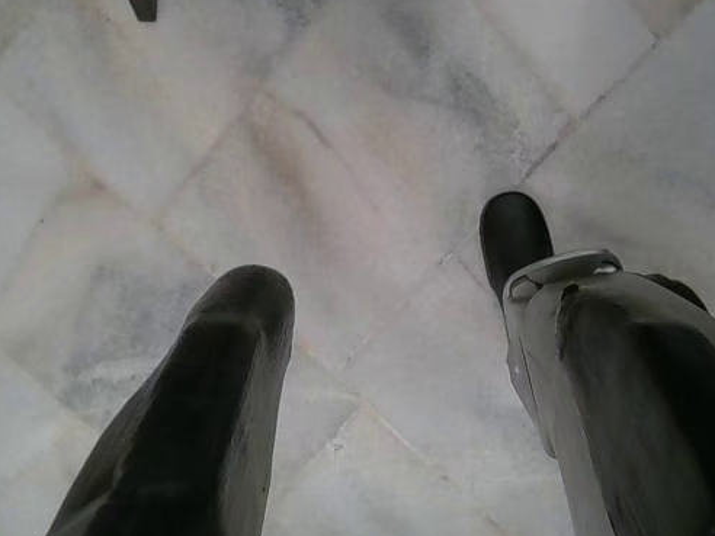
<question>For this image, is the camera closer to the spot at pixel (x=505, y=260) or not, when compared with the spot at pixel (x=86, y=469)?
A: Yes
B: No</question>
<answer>B</answer>
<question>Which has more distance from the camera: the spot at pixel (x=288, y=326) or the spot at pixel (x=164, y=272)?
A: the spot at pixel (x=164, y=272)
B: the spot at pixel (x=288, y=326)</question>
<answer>A</answer>
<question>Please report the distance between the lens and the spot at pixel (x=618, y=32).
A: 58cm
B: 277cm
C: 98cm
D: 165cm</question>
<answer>A</answer>
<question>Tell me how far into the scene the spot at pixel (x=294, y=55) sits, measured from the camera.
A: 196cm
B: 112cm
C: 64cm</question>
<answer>C</answer>
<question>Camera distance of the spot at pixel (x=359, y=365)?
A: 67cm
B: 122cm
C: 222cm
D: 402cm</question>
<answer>A</answer>
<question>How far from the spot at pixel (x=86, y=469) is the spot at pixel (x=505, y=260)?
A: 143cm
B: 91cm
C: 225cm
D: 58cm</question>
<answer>D</answer>
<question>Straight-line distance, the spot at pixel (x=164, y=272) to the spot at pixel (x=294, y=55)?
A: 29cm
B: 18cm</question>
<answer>A</answer>
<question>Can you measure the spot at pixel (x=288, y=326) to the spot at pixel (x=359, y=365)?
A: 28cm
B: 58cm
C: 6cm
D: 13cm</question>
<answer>B</answer>
